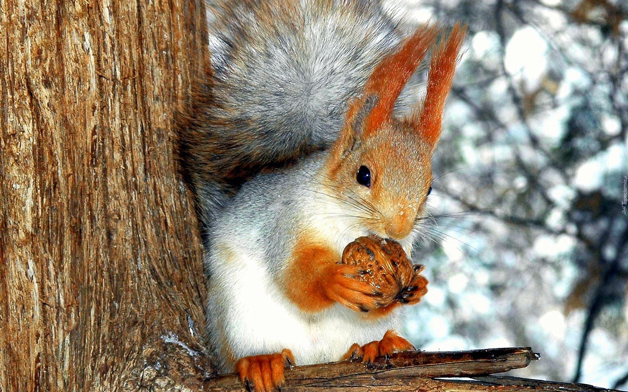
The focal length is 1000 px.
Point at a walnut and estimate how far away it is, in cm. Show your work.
Location: (386, 269)
Edge pixels: (350, 242), (421, 297)
Span in the image = √((421 - 350)² + (297 - 242)²) = 90 px
Actual span ≈ 3.8 cm
Distance = focal length × actual span / span in the image = 1000 × 3.8 / 90 = 42.2 cm
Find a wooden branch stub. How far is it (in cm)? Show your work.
Location: (392, 370)
Edge pixels: (204, 387), (538, 357)
Span in the image = √((538 - 204)² + (387 - 357)²) = 335 px
Actual span ≈ 13.4 cm
Distance = focal length × actual span / span in the image = 1000 × 13.4 / 335 = 40.0 cm
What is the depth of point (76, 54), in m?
0.423
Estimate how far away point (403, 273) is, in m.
0.433
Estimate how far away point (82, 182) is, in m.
0.425
